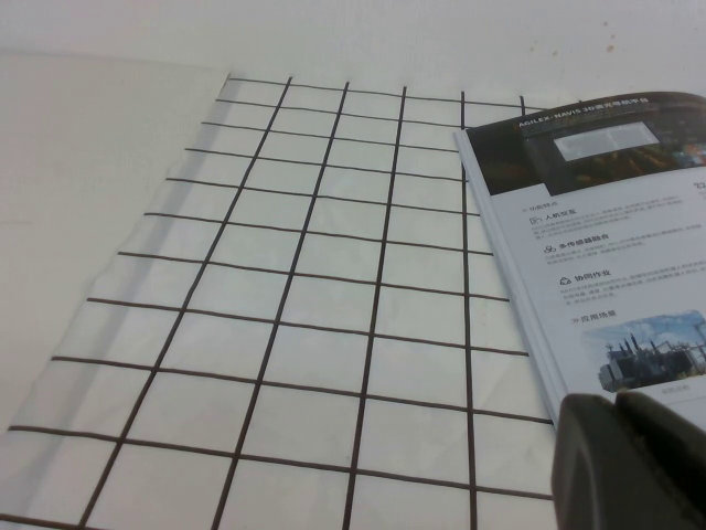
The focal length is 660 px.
Prompt: Distance, the banner sheet at (x=596, y=232) to the spot at pixel (x=223, y=394)?
A: 26cm B: 7cm C: 14cm D: 4cm
Response: A

Prompt: What's the z-distance of the banner sheet at (x=596, y=232) from the camera?
A: 20cm B: 14cm C: 43cm D: 30cm
Response: C

Prompt: What is the distance between the camera and the spot at pixel (x=537, y=167)?
A: 49cm B: 381cm C: 98cm D: 193cm
Response: A

Prompt: Relative to the spot at pixel (x=419, y=466), how far back does the spot at pixel (x=246, y=266) sit?
A: 10cm B: 7cm
Response: A

Prompt: Which is the more distant of the spot at pixel (x=339, y=511) and the spot at pixel (x=223, y=394)?
A: the spot at pixel (x=223, y=394) B: the spot at pixel (x=339, y=511)
Response: A

Prompt: In the actual world, the spot at pixel (x=296, y=339) is how far from the spot at pixel (x=419, y=466)?
A: 20cm B: 10cm
Response: B

Prompt: Is the spot at pixel (x=163, y=222) or is the spot at pixel (x=296, y=339) the farther one from the camera?
A: the spot at pixel (x=296, y=339) B: the spot at pixel (x=163, y=222)
Response: B

